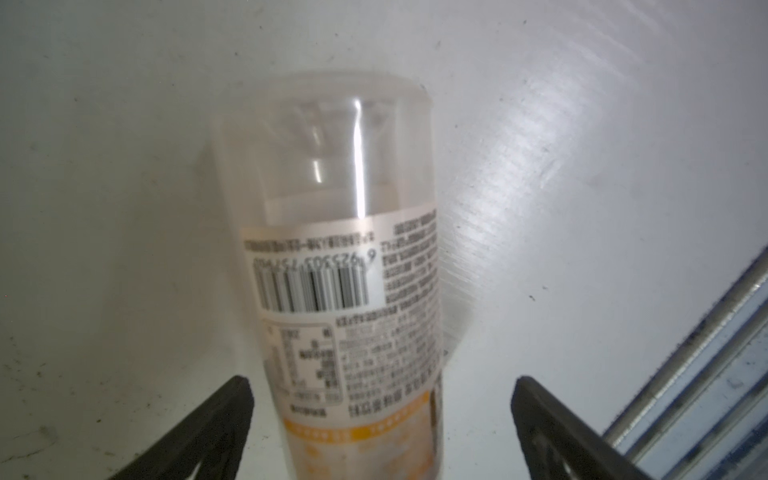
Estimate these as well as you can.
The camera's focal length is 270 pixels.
how far away is the bottle from the camera in this shot
I need it in cm. Reply in plain English.
10.2 centimetres.
Distance and direction, both horizontal and vertical, from the gripper's aim to the bottle? I need it in cm. Reply in plain English.
2.2 centimetres to the left and 7.1 centimetres up to line up with the bottle.
